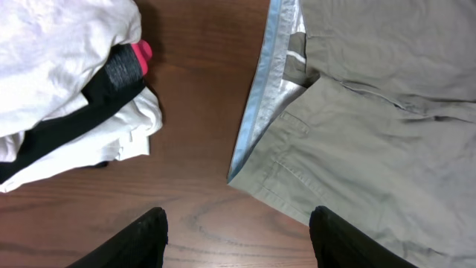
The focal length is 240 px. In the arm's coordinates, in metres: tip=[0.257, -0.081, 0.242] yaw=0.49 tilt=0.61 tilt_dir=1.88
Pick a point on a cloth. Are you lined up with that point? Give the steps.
Cloth: pixel (116, 141)
Spot straight below the gripper: (215, 183)
Error right in the picture ≈ -0.126 m
Error up in the picture ≈ 0.053 m
Picture right, in the arm's axes = (cos(yaw), sin(yaw)) = (cos(0.49), sin(0.49)) = (0.882, 0.471)
Picture up, in the arm's axes = (-sin(yaw), cos(yaw)) = (-0.471, 0.882)
Move = error right × picture right + error up × picture up = -0.126 × (0.882, 0.471) + 0.053 × (-0.471, 0.882) = (-0.136, -0.013) m
Target = tip + move = (0.257, -0.081) + (-0.136, -0.013) = (0.121, -0.094) m
Distance to move = √((-0.136)² + (-0.013)²) = 0.137 m
Lined up (within 0.02 m)? 0.137 ≥ 0.02, so no
